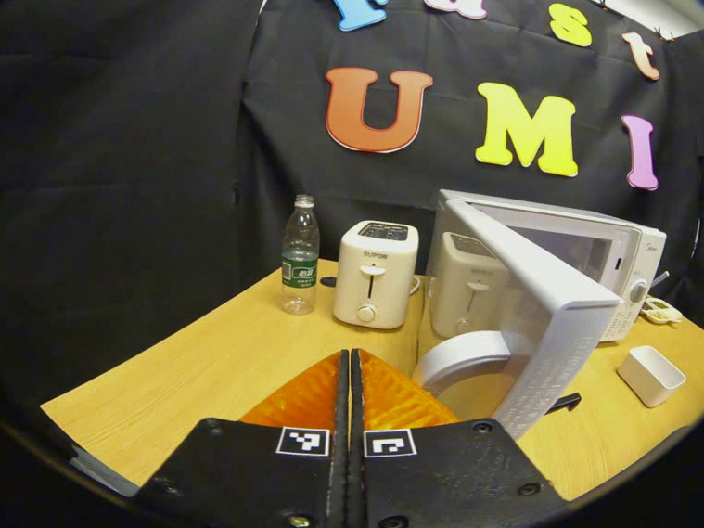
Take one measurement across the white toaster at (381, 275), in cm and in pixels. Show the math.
Real size ≈ 11.4 cm
Endpoints: (338, 270), (414, 279)
Size in the image = √((414 − 338)² + (279 − 270)²) = 77 px
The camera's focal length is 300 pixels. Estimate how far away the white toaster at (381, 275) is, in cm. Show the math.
Depth = focal length × real size ÷ size in the image = 300 × 11.4 ÷ 77 = 44.4 cm
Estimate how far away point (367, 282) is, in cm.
42.9
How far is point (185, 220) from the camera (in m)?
0.67
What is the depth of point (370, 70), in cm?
76.4
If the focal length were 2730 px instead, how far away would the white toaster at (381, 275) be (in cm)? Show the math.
Depth = focal length × real size ÷ size in the image = 2730 × 11.4 ÷ 77 = 404.2 cm
